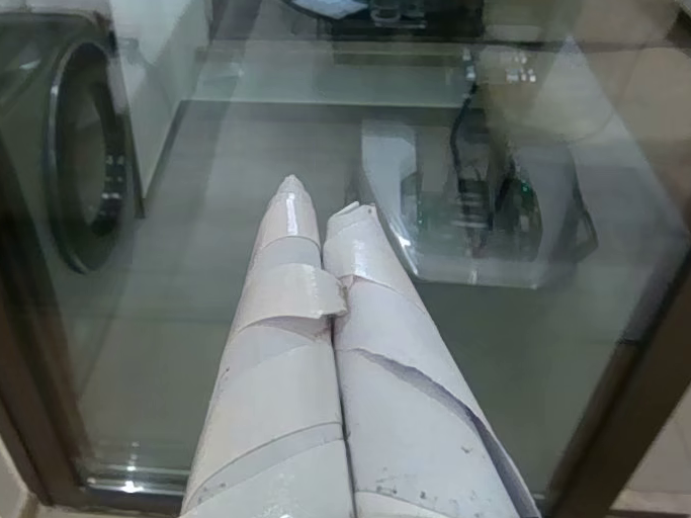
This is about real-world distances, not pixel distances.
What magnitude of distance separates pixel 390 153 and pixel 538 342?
0.38 metres

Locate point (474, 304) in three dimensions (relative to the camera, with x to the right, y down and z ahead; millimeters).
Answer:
(168, 61, 906)

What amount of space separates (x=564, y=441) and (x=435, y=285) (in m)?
0.42

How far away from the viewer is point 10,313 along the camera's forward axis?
2.872 feet

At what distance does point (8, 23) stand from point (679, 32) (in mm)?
645

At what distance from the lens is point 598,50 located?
671mm

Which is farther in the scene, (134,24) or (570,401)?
(570,401)

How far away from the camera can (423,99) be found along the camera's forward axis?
706mm

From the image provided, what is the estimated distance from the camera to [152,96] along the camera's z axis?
697 millimetres

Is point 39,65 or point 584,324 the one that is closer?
point 39,65

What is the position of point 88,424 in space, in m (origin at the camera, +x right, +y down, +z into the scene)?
(-0.453, 0.292, 1.110)

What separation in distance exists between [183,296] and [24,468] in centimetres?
55.7

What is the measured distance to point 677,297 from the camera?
86.4cm

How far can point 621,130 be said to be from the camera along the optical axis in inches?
28.66

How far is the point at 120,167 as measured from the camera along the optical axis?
0.76 metres

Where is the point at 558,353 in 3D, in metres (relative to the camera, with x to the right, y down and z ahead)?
(0.295, 0.134, 0.967)

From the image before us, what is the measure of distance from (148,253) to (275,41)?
339 mm

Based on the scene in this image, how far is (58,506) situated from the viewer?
49.12 inches

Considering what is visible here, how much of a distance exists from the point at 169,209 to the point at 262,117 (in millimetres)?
178

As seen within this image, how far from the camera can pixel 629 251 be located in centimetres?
83.6

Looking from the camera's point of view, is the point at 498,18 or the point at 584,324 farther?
the point at 584,324
